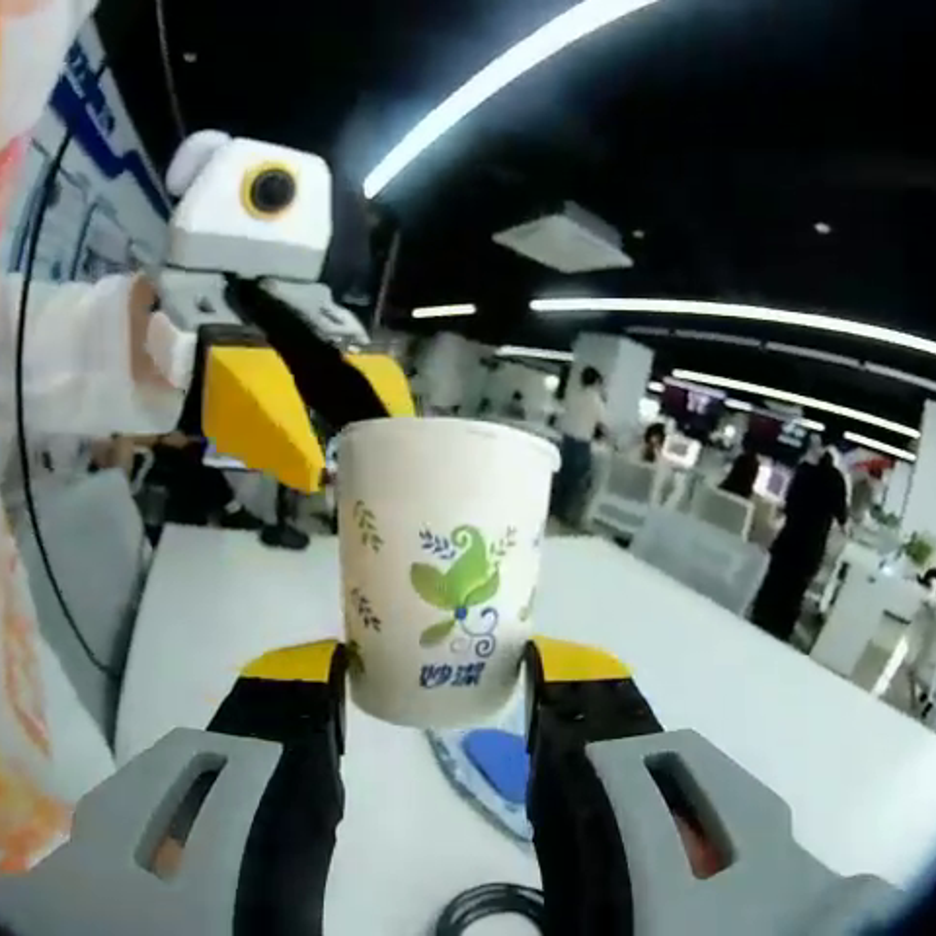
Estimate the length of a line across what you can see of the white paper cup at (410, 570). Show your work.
True size ≈ 4.8 cm
Edge pixels: (341, 567), (536, 577)
Apparent size = sqrt((536 - 341)^2 + (577 - 567)^2) = 195 px
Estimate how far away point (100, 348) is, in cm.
17.5
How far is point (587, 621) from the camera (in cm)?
68.8
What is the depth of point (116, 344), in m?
0.175
